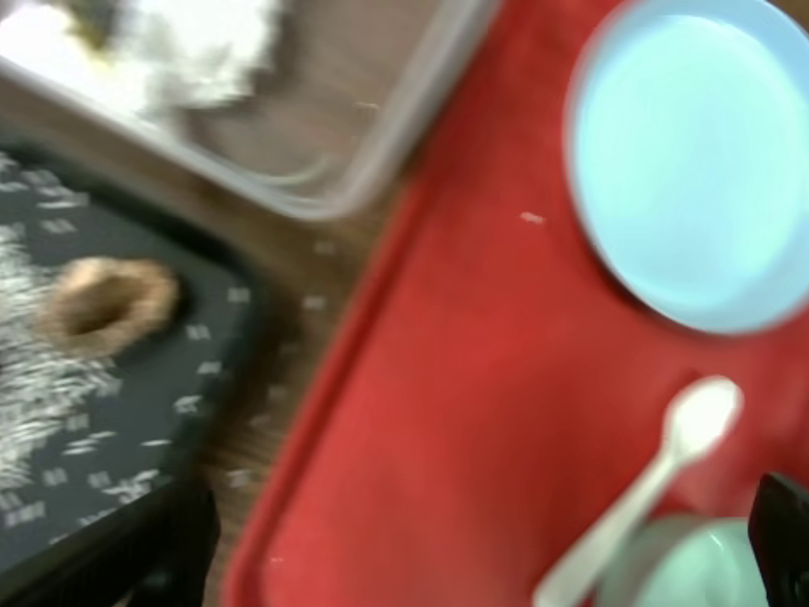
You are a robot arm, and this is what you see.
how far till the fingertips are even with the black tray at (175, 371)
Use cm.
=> 12.3 cm
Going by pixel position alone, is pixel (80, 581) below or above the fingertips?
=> below
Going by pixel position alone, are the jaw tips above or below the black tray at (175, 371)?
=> below
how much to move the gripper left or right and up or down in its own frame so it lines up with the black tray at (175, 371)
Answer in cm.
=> 13.0 cm left, 5.3 cm down
